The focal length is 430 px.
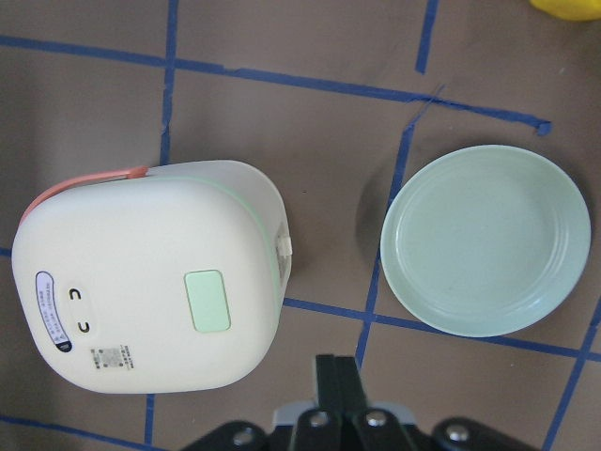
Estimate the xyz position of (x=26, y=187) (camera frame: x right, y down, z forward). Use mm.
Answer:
(-316, -40, 489)

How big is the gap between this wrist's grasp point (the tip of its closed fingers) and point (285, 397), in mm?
400

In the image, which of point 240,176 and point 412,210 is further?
point 412,210

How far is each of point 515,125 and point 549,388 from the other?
0.984 feet

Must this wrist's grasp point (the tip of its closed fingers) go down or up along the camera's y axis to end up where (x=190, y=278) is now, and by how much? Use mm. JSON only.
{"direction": "up", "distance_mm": 23}

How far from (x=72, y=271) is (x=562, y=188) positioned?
42.3 centimetres

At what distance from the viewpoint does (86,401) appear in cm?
55.8

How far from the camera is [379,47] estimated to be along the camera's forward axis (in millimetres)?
411

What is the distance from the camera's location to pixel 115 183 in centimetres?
30.2

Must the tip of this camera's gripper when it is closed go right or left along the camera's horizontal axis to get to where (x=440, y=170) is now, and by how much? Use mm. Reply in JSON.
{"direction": "right", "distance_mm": 119}

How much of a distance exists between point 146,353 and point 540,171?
0.377 meters

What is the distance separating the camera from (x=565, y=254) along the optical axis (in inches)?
16.94

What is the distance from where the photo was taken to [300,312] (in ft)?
1.622

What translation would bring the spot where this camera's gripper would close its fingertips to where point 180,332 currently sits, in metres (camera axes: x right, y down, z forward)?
(-0.098, 0.016, 0.142)

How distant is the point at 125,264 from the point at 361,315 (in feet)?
0.916

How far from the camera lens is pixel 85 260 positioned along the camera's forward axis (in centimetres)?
29.4

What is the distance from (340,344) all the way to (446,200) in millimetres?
203

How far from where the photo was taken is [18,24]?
43.9 cm

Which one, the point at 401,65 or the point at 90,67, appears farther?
the point at 90,67

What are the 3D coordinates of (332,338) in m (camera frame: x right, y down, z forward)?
(0.031, 0.134, 0.499)

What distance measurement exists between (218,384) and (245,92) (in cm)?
27.5

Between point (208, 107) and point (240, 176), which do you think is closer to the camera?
point (240, 176)

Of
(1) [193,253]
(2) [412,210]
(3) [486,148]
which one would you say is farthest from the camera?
(2) [412,210]

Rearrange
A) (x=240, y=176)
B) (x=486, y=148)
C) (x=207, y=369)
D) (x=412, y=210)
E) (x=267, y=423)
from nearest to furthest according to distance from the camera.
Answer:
1. (x=207, y=369)
2. (x=240, y=176)
3. (x=486, y=148)
4. (x=412, y=210)
5. (x=267, y=423)

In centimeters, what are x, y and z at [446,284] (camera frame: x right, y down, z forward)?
(14.8, 6.5, 45.8)

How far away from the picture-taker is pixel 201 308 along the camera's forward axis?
0.296m

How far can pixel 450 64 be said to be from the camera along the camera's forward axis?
1.340 feet
